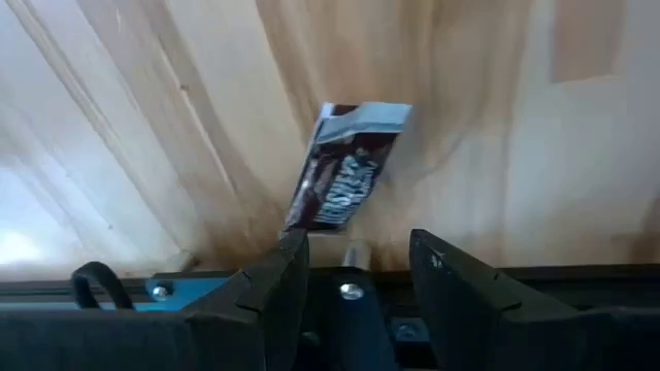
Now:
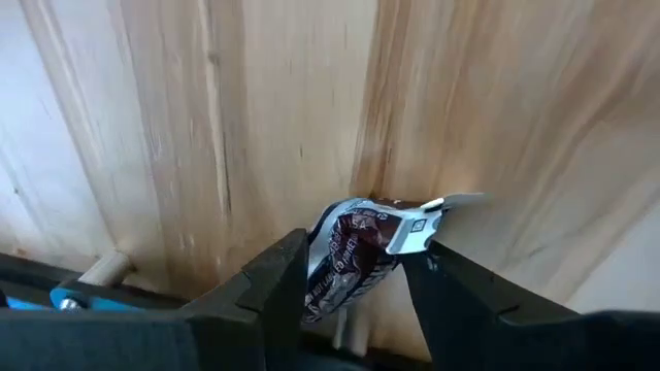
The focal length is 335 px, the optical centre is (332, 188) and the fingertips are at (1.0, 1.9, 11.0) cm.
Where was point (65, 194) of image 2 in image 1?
[136, 219]
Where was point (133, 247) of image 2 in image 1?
[191, 244]
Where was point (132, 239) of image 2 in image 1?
[189, 239]
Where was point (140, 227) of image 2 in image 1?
[191, 228]
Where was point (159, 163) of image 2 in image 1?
[182, 173]
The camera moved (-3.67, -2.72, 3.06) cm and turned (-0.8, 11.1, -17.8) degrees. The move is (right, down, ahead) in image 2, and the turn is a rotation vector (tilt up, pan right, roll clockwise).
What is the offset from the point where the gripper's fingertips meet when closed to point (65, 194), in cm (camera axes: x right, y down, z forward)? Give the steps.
In image 1: (136, 219)
Lens distortion: small
Without the rotation = (136, 219) rotated by (0.8, -11.1, 17.8) degrees = (38, 137)
Disparity in y = 137 − 194 = -57 px
Pixels from centre = 137 − 188 = -51 px
Depth = (focal length × move down − pixels from centre × move ahead) ÷ disparity = (335 × (-2.72) − (-51) × 3.06) ÷ (-57) = (-911.2 − (-156.06)) ÷ (-57) = -755.14 ÷ (-57) = 13.2 cm
Right of the camera ≈ -10.7 cm
Down from the camera ≈ 0.2 cm
Offset = (right, down, depth) − fingertips = (-10.7, 0.2, 13.2) − (1.0, 1.9, 11.0) = (-11.7, -1.7, 2.2) cm
Between the fingers? no
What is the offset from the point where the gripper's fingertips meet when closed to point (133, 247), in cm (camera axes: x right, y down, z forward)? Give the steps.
In image 1: (191, 244)
Lens distortion: small
Without the rotation = (191, 244) rotated by (0.8, -11.1, 17.8) degrees = (97, 184)
Disparity in y = 184 − 247 = -63 px
Pixels from centre = 184 − 188 = -4 px
Depth = (focal length × move down − pixels from centre × move ahead) ÷ disparity = (335 × (-2.72) − (-4) × 3.06) ÷ (-63) = (-911.2 − (-12.24)) ÷ (-63) = -898.96 ÷ (-63) = 14.3 cm
Right of the camera = (x − centre x) × depth ÷ focal length = (133 − 332) × 14.3 ÷ 335 = -8.5 cm
Down from the camera = (y − centre y) × depth ÷ focal length = (247 − 188) × 14.3 ÷ 335 = 2.5 cm
Offset = (right, down, depth) − fingertips = (-8.5, 2.5, 14.3) − (1.0, 1.9, 11.0) = (-9.5, 0.6, 3.3) cm
Between the fingers? no
